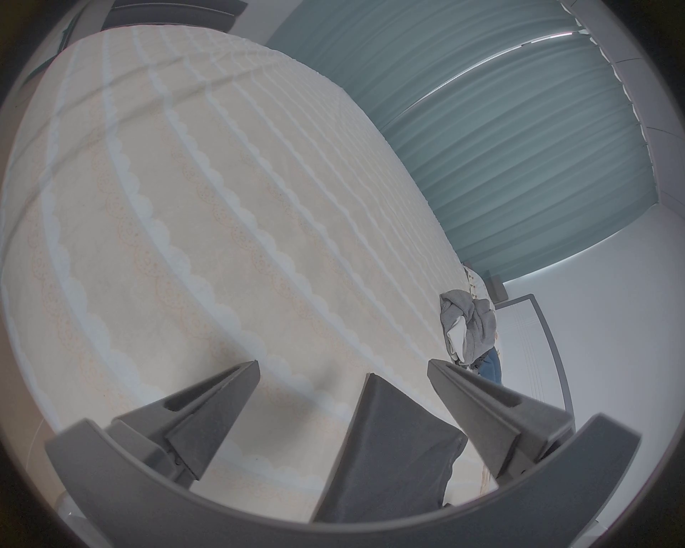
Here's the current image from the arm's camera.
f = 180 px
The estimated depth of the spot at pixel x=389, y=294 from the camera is 0.300 m.
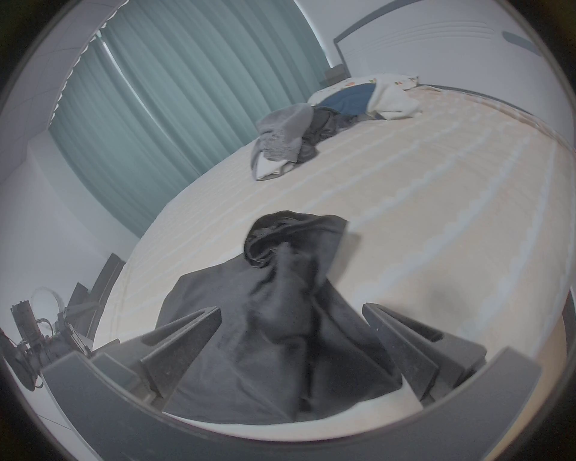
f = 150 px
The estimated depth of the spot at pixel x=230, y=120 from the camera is 1.217 m.
